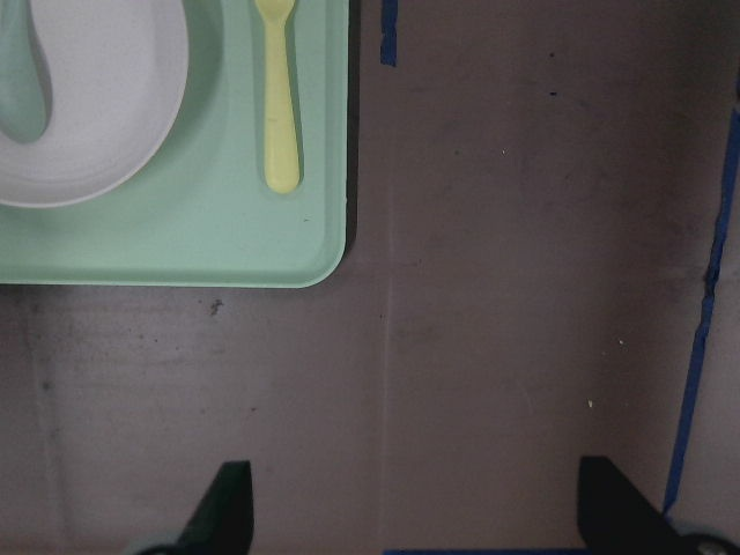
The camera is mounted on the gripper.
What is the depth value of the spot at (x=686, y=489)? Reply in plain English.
Close to 16.8in.
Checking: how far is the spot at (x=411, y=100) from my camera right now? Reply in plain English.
Roughly 13.6in from the viewpoint.
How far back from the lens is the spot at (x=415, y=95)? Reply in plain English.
13.6in from the camera.
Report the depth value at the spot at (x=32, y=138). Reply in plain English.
The camera is 13.4in from the spot at (x=32, y=138).
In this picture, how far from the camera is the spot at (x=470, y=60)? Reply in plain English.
13.4in or so.
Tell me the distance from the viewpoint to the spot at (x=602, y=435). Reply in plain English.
It's about 16.3in away.
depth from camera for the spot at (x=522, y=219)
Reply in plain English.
The camera is 14.5in from the spot at (x=522, y=219).
